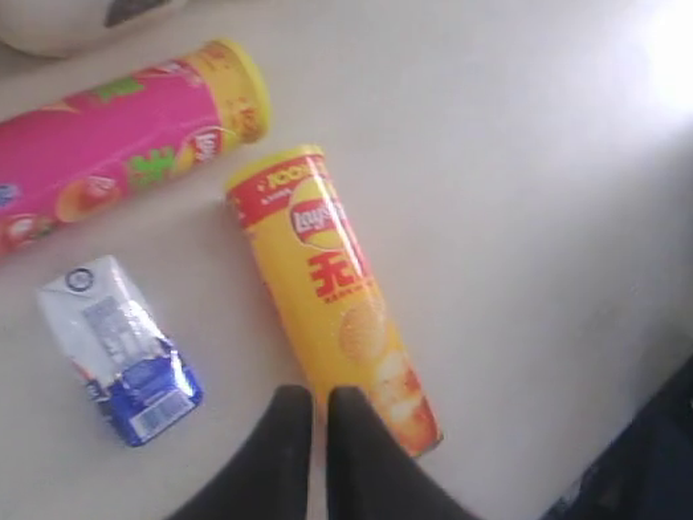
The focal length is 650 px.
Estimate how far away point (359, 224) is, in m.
0.495
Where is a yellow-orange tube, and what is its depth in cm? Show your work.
Position in the image: (334, 295)
Edge pixels: (285, 331), (380, 290)
Size in pixels = √((380 − 285)² + (331 − 290)²) = 103 px
Real size ≈ 6.8 cm
Depth = focal length × real size / size in pixels = 650 × 6.8 / 103 = 42.9 cm
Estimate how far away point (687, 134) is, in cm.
66.3
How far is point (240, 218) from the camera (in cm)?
43.2
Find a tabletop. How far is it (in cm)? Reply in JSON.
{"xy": [535, 199], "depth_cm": 56.8}
